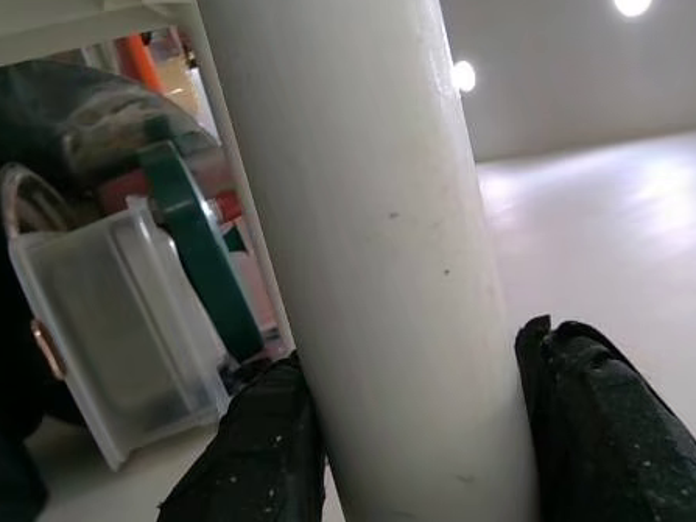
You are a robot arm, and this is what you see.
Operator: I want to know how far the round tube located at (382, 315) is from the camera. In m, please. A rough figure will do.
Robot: about 0.07 m
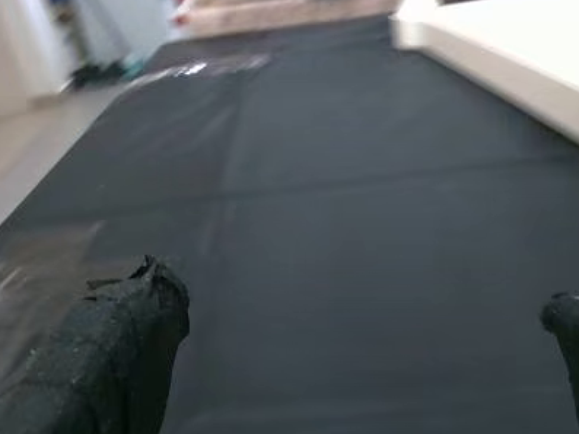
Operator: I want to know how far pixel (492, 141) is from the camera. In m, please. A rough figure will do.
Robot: about 0.40 m
